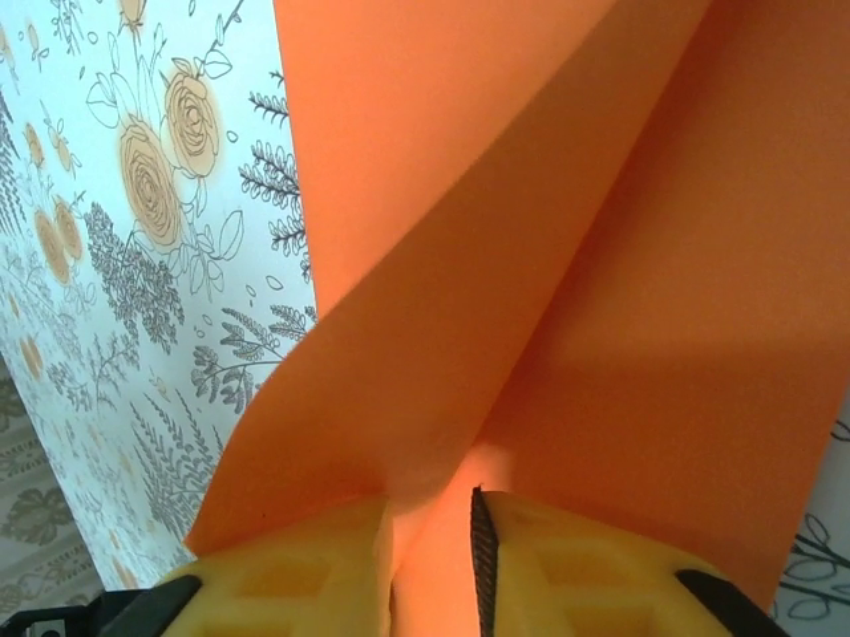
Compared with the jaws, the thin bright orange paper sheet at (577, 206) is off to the right.
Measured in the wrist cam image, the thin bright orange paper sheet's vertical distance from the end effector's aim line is 5.5 centimeters up.
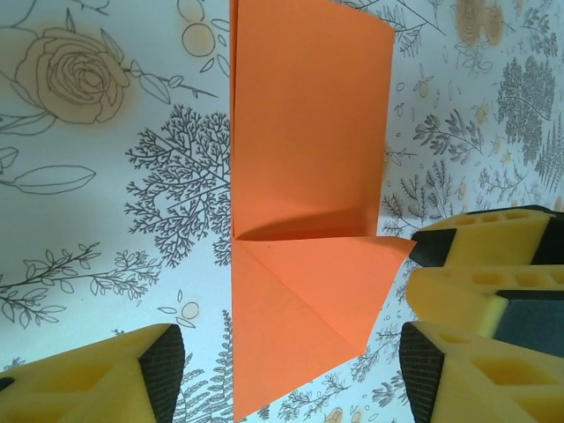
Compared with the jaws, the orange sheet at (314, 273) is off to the right.
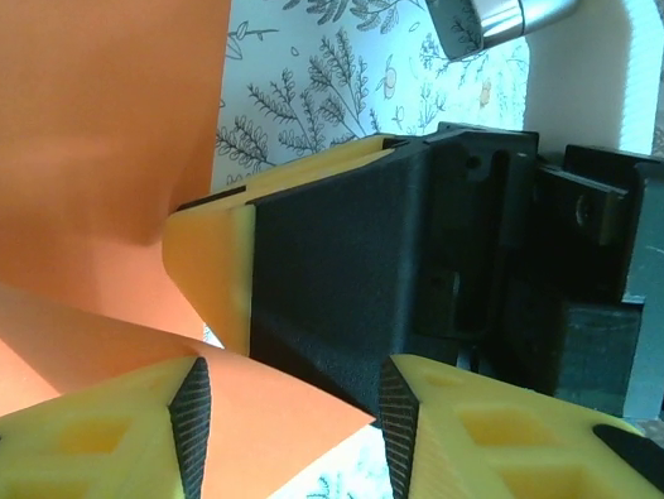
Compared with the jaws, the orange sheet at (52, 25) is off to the left.
